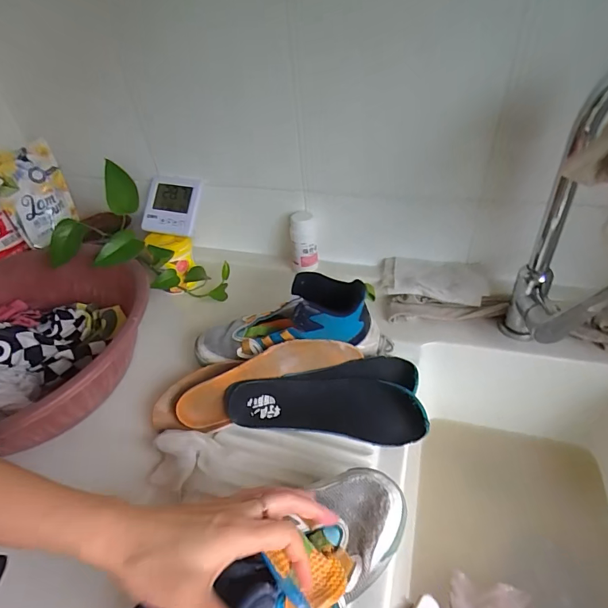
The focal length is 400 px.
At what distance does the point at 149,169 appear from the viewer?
71.5 cm

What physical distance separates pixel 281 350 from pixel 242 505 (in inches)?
8.58

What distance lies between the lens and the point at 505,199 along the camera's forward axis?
0.562 metres

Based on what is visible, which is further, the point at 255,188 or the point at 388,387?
the point at 255,188

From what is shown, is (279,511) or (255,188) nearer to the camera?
(279,511)

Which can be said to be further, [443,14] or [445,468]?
[445,468]

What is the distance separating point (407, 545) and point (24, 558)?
0.413 meters

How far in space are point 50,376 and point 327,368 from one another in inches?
15.07

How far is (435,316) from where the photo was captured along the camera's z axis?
60.2cm

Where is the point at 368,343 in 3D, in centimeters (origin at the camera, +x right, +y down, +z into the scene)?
(8.3, 5.1, 52.0)

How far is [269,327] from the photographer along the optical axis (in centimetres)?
54.8

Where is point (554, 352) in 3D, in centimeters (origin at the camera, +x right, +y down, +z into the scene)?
(34.1, 6.6, 54.7)

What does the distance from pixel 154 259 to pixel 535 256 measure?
0.557m

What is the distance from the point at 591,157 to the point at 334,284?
0.286 metres

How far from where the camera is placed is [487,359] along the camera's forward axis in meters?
0.566

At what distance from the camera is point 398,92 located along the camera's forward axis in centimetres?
41.6

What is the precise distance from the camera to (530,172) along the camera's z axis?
20.77 inches

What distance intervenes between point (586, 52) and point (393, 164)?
252mm

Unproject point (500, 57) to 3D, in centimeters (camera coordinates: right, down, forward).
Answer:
(21.7, -27.3, 44.4)

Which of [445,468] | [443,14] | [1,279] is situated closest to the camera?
[443,14]

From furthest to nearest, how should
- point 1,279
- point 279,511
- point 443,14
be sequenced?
point 1,279
point 443,14
point 279,511

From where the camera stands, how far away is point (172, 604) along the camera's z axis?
22.9 centimetres

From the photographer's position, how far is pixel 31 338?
0.539 meters
